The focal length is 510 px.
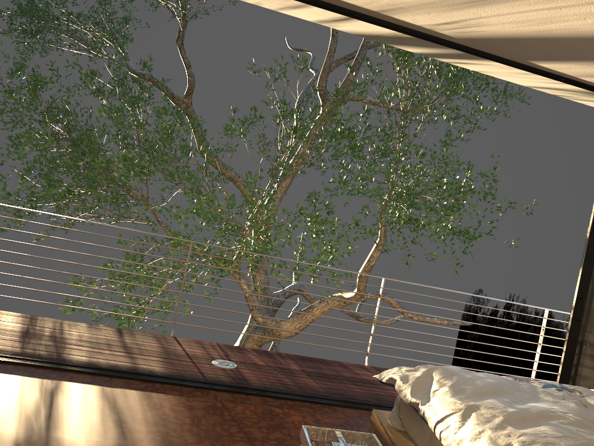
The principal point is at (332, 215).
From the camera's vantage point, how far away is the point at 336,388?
3.62m

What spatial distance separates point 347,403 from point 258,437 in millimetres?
898

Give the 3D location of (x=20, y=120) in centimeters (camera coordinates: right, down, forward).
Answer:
(-594, -180, 975)

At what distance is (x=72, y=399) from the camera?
2.61 metres

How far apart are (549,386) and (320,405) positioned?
4.68 feet

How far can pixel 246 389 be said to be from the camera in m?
3.24

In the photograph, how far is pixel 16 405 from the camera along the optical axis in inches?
95.5

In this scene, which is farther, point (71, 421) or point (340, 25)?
point (340, 25)

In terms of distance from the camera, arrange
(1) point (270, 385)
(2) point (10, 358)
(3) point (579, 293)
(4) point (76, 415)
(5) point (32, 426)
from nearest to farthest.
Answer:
(5) point (32, 426) → (4) point (76, 415) → (2) point (10, 358) → (1) point (270, 385) → (3) point (579, 293)

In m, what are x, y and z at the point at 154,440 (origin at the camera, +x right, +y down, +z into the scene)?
(-0.83, 1.04, 2.38)

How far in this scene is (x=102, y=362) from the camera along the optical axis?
10.4 ft

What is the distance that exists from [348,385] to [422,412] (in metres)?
1.65

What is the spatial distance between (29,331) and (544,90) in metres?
4.35

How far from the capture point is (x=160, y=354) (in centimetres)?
355

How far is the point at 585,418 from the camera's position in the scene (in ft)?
6.68

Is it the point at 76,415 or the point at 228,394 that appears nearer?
the point at 76,415

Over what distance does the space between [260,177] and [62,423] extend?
624 cm

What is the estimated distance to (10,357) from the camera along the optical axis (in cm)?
296

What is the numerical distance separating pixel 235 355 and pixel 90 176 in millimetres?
4962

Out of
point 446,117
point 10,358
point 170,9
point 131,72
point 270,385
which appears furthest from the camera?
point 131,72

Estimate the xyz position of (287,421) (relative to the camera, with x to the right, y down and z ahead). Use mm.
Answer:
(-259, 1168, 2910)

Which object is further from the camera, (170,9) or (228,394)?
(170,9)

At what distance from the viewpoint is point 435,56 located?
4044 millimetres
